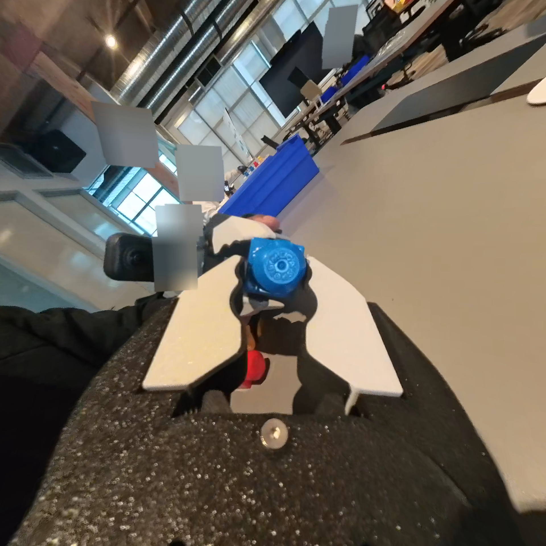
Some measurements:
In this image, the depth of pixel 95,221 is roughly 3.46 m.
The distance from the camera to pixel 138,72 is 3.61 m.
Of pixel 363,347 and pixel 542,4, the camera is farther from pixel 542,4.
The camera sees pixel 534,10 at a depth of 2.11 m.
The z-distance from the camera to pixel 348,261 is 0.25 m.
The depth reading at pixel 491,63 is 0.31 m.
